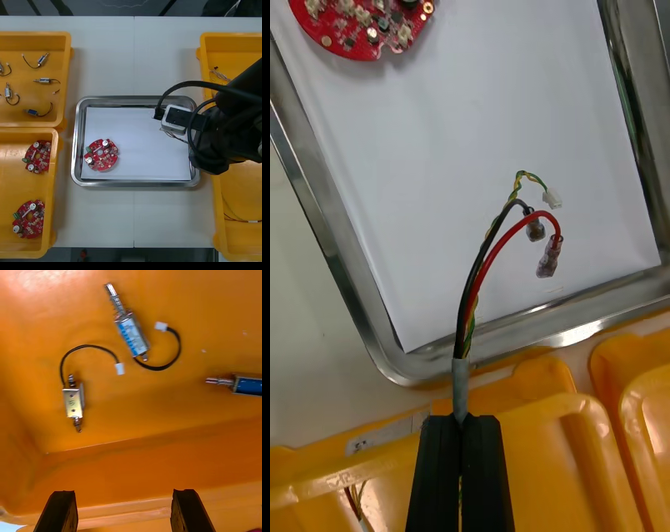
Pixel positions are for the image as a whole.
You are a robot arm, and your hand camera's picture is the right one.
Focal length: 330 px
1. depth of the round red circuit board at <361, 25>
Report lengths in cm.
About 20.6 centimetres from the camera.
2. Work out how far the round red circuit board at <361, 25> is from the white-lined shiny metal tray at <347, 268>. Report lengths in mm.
The distance is about 156 millimetres.
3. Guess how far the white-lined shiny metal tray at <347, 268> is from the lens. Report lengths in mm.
The white-lined shiny metal tray at <347, 268> sits about 226 millimetres away.
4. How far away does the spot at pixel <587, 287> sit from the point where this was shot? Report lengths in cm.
The depth is 25.6 centimetres.
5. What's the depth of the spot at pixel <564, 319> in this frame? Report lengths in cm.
Approximately 24.5 centimetres.
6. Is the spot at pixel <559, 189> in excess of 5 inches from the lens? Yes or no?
yes
